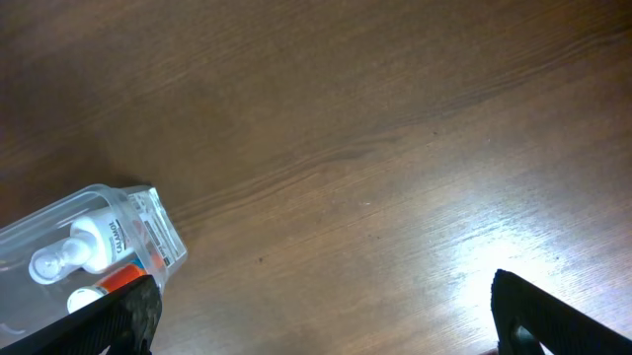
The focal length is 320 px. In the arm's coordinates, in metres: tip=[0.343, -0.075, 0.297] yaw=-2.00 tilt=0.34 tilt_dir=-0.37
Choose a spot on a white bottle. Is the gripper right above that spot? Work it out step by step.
White bottle: pixel (95, 247)
Going straight down, the gripper lands at: (319, 182)
Error right in the picture ~ -0.218 m
Error up in the picture ~ -0.053 m
Picture right, in the arm's axes = (cos(yaw), sin(yaw)) = (cos(-2.00), sin(-2.00)) = (-0.416, -0.909)
Picture up, in the arm's axes = (-sin(yaw), cos(yaw)) = (0.909, -0.416)
Move = error right * picture right + error up * picture up = -0.218 * (-0.416, -0.909) + (-0.053) * (0.909, -0.416) = (0.043, 0.220) m
Target = tip + move = (0.343, -0.075) + (0.043, 0.220) = (0.386, 0.145) m
Length of the move = sqrt(0.043**2 + 0.220**2) = 0.224 m
Lined up (within 0.02 m)? 0.224 >= 0.02, so no
